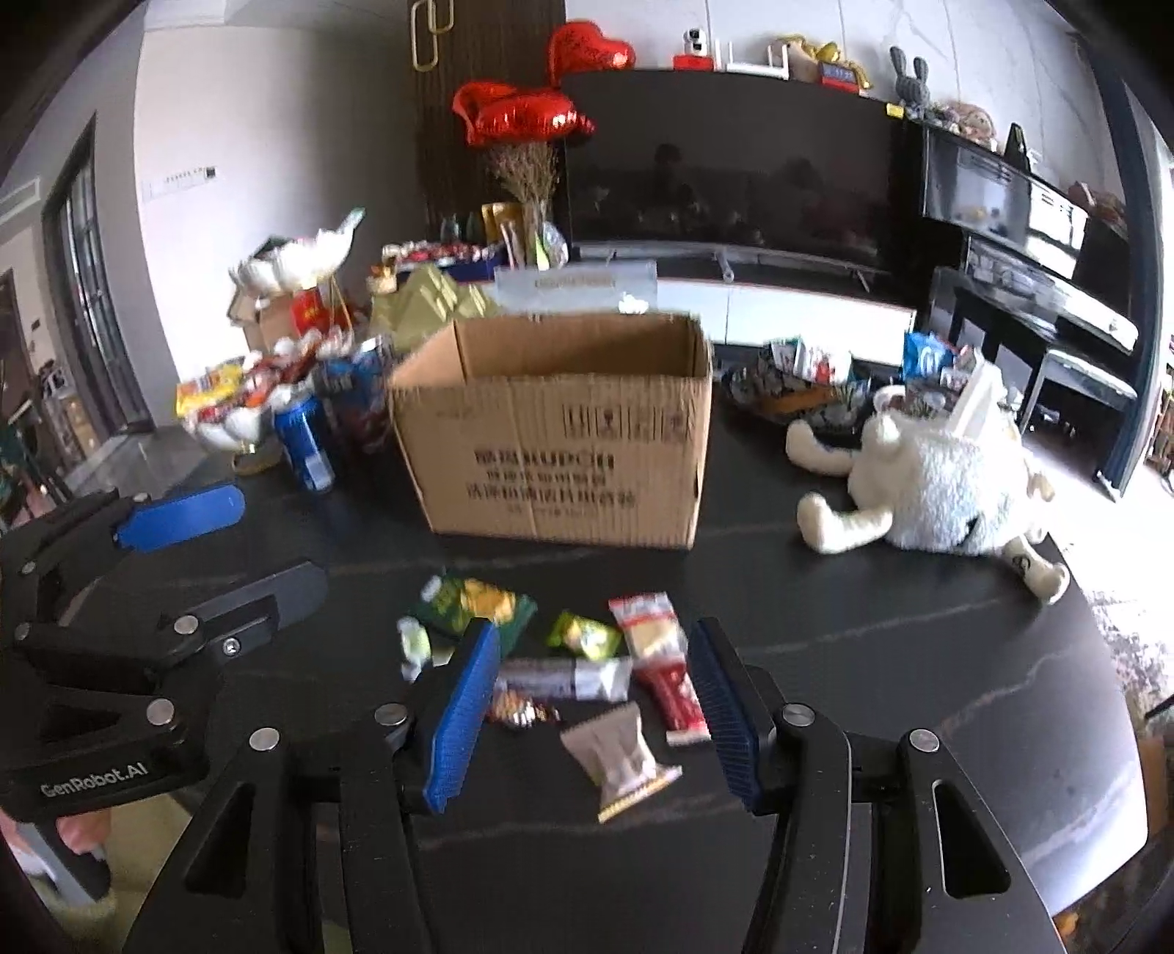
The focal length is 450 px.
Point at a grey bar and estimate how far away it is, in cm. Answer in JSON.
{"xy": [566, 675], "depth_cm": 27.0}
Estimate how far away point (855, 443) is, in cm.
46.6
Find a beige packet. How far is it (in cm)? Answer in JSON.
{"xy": [621, 758], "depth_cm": 21.7}
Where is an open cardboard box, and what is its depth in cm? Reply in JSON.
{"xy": [556, 431], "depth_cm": 30.3}
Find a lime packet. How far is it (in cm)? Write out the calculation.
Position in the image: (584, 635)
Opposite edges: (551, 627), (623, 651)
Span in the image = sqrt((623 - 551)**2 + (651 - 627)**2) = 76 px
Physical span ~ 5.2 cm
Depth = focal length * physical span / span in the image = 450 * 5.2 / 76 = 30.8 cm
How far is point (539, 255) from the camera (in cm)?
141.0
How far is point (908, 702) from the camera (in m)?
0.238
